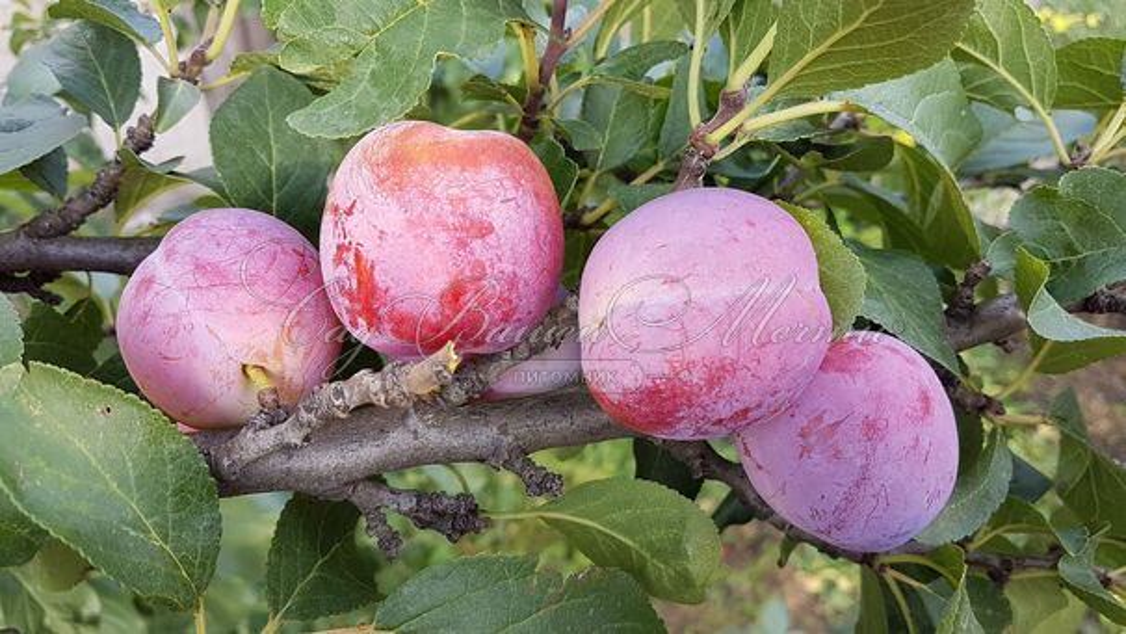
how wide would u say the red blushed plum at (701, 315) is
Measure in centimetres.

The red blushed plum at (701, 315) is roughly 4.9 cm across.

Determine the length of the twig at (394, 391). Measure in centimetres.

The true length of the twig at (394, 391), not its pixel size, is 7.4 cm.

